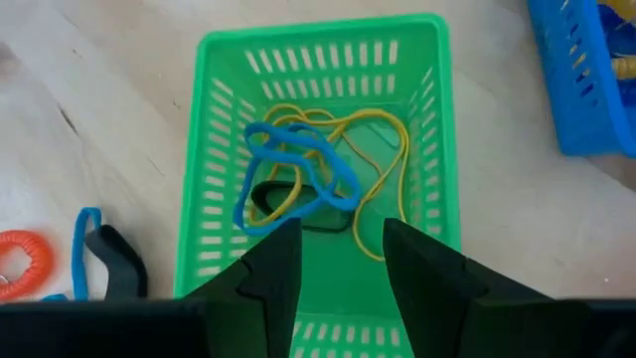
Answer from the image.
Question: Estimate the sideways and vertical offset of the green basket at x=318, y=149 from the gripper's line of sight. Measure in meters.
Answer: 0.010 left / 0.008 up

Question: How much approach distance remains between the fingertips and the green basket at x=318, y=149? Measure in meters.
Answer: 0.076

